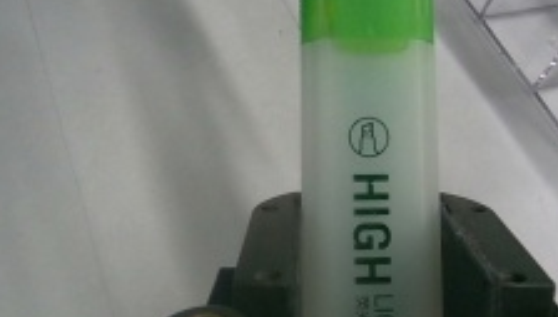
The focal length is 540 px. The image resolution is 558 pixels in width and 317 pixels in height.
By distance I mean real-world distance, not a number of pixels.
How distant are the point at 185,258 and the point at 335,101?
0.090 meters

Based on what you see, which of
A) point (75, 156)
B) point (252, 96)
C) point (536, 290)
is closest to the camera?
point (536, 290)

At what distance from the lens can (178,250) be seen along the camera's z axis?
0.506 ft

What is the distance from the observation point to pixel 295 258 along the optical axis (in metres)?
0.075

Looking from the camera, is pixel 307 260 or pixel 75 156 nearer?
pixel 307 260

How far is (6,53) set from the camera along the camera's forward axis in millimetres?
185

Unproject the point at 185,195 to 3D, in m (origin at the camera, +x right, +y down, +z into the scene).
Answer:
(-0.028, 0.012, 0.165)

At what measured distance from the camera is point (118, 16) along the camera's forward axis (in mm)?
202

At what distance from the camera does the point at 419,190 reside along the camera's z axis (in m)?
0.077

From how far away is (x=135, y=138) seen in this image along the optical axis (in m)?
0.174

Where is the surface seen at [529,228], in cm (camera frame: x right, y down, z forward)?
(8.5, 2.4, 17.7)

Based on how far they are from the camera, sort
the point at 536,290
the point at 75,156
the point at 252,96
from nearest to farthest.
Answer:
the point at 536,290
the point at 75,156
the point at 252,96

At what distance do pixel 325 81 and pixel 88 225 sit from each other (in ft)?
0.334

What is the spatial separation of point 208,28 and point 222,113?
0.130 feet

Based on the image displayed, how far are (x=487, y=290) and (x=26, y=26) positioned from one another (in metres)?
0.178

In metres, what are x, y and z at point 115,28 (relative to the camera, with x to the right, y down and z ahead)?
(-0.056, -0.045, 0.199)

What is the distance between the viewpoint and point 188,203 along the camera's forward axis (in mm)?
164

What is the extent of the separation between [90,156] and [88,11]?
0.062 meters

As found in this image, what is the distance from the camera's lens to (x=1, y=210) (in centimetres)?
15.4

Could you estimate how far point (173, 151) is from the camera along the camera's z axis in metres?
0.173

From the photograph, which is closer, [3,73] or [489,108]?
[3,73]

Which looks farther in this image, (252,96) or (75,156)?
(252,96)
